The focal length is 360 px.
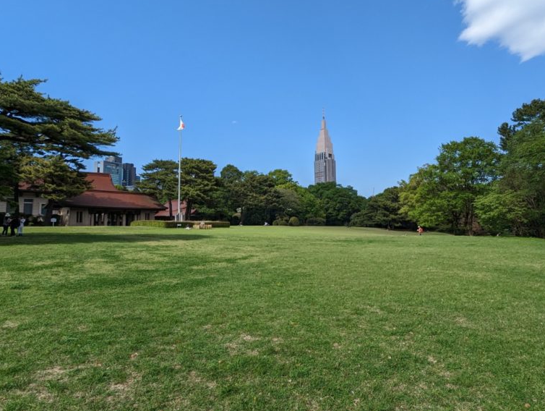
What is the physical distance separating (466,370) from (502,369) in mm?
377

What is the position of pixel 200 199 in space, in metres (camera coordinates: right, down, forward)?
(-9.16, -0.85, 48.98)

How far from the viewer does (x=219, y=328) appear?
189 inches

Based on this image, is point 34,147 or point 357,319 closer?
point 357,319

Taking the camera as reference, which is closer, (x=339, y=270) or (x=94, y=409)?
(x=94, y=409)

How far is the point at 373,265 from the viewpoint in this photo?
10.3m

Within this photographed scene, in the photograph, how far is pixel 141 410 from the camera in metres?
2.90

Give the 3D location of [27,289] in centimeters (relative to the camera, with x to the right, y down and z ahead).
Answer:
(-421, 145, 689)

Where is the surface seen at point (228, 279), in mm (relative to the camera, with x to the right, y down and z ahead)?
(-900, 1586, 8061)

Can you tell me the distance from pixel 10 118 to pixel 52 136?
1593mm

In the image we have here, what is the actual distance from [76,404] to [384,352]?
2832 millimetres

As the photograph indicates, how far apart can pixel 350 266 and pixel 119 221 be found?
1742 inches

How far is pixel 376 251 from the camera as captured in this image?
14.8 metres

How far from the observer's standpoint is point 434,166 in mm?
35712

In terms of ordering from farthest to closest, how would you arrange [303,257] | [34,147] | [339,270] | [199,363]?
[34,147], [303,257], [339,270], [199,363]

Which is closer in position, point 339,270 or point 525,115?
point 339,270

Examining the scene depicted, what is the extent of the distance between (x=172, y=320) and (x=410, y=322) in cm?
324

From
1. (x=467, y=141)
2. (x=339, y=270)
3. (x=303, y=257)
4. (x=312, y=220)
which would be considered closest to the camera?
(x=339, y=270)

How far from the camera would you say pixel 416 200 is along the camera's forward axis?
125 ft

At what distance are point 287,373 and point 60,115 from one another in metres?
17.8

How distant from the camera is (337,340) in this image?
4.29 metres

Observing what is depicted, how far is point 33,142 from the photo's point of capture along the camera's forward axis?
18.0 metres

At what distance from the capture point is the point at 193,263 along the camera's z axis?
10.5 metres
